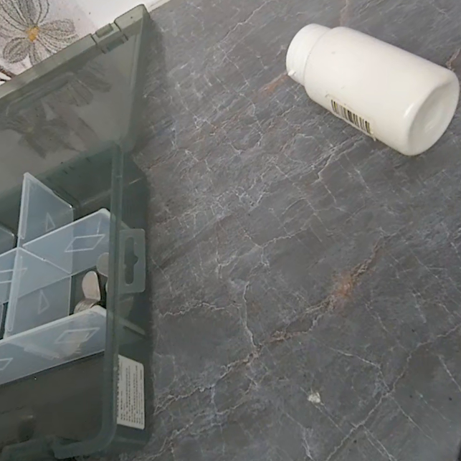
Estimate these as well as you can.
**Question:** Along its longest axis, how long is the white bottle (m)? Number only.
**Answer:** 0.110

**Question:** How far from the camera would you say the white bottle is (m)? Number only.
**Answer:** 0.279

